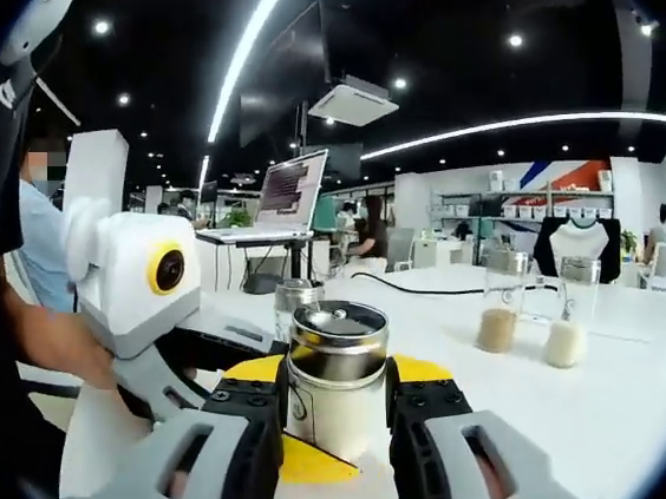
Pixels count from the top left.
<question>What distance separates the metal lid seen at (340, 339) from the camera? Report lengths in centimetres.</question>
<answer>9.0 centimetres.</answer>
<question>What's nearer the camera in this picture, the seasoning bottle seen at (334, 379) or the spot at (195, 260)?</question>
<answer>The seasoning bottle seen at (334, 379).</answer>
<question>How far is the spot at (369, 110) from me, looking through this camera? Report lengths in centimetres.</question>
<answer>296.7 centimetres.</answer>
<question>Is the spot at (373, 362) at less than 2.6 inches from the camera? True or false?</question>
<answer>False.</answer>
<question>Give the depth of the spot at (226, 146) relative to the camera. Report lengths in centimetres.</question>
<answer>497.7 centimetres.</answer>
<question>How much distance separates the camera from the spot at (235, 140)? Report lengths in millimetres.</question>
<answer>4724 millimetres.</answer>
